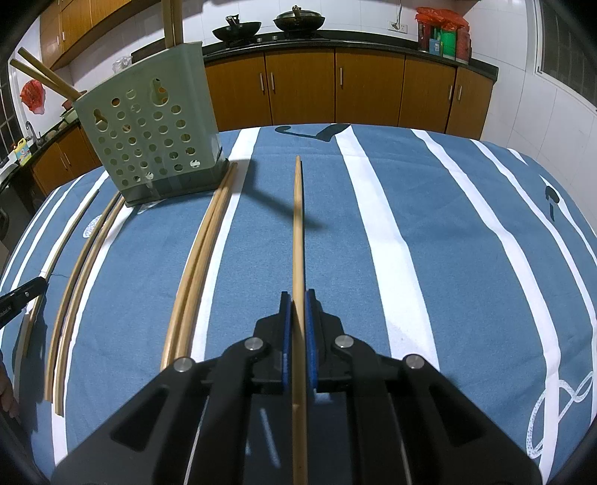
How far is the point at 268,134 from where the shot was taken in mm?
292

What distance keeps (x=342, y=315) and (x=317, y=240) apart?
59 millimetres

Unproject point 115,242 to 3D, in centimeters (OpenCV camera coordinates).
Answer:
(-18.4, -0.1, 17.8)

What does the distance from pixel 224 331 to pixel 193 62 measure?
7.94 inches

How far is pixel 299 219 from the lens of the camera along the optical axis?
0.176m

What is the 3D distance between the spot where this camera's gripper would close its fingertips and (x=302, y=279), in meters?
0.019

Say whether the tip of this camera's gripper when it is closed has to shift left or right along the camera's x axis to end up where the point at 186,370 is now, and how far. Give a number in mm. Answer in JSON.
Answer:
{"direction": "left", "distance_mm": 35}

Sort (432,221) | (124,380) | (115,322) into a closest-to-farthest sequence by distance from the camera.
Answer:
(124,380)
(115,322)
(432,221)

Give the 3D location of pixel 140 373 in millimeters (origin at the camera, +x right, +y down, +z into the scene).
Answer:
(-99, 82, 103)

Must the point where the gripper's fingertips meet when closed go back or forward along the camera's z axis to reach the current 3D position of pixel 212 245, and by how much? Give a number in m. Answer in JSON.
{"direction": "forward", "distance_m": 0.037}

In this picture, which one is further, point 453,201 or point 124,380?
point 453,201

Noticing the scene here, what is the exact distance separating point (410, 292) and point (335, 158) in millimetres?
169

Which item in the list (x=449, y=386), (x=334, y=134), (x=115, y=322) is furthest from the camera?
(x=334, y=134)

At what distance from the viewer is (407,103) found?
1115mm

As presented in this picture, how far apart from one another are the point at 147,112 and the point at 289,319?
0.640ft

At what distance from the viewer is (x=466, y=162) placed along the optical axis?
24.3 centimetres

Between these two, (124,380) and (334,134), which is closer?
(124,380)

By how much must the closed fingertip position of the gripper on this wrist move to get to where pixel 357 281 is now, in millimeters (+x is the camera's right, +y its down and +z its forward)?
(37, -12, 11)

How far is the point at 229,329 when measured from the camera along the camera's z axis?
0.407 feet

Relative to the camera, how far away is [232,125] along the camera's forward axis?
49.34 inches

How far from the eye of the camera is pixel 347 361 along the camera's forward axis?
0.067 meters

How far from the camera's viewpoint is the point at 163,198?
214mm

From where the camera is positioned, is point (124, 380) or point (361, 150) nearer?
point (124, 380)

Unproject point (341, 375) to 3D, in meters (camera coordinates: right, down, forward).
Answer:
(0.014, 0.041, 0.062)

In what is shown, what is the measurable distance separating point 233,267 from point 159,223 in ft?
0.328

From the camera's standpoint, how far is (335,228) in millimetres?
172

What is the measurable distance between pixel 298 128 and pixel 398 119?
1283mm
